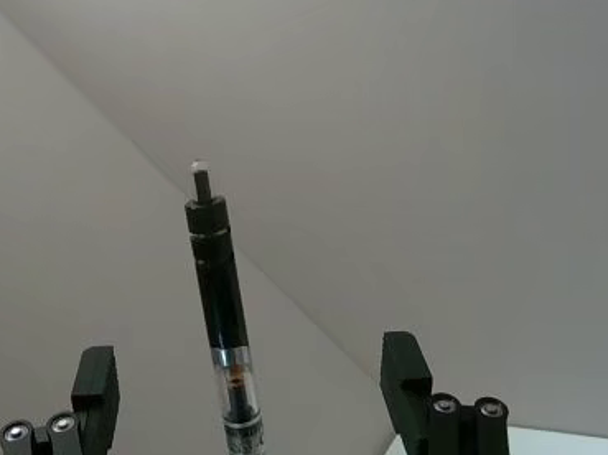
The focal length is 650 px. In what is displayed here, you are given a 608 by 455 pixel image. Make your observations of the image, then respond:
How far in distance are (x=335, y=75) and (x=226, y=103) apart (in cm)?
15.2

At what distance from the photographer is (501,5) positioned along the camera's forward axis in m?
0.37

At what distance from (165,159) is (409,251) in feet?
1.08

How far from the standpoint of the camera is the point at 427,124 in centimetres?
47.8

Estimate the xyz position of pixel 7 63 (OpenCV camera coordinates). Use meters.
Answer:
(-0.349, -0.192, 0.719)

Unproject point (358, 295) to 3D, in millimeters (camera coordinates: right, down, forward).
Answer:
(60, 77, 763)

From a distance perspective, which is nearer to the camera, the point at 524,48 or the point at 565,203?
the point at 524,48

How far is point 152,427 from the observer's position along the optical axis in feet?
2.47

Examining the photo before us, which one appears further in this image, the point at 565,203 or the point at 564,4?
the point at 565,203

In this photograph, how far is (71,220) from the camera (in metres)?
0.74

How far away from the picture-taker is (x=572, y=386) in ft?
2.12

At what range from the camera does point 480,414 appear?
156mm

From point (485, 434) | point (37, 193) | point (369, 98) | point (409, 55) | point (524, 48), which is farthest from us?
point (37, 193)

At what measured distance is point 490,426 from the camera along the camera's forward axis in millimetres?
154

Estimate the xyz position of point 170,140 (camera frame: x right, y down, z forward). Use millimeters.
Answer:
(-155, -101, 739)

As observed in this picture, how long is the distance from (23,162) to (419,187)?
453 millimetres

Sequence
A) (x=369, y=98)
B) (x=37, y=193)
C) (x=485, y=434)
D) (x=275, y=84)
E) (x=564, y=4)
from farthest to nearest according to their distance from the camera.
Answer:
(x=37, y=193) > (x=275, y=84) > (x=369, y=98) > (x=564, y=4) > (x=485, y=434)

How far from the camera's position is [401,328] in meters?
0.77

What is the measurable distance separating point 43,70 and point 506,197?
548 millimetres

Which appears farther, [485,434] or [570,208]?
[570,208]

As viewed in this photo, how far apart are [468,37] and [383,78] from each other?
0.08 meters

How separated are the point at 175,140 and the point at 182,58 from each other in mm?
157

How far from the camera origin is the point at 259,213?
0.75 meters
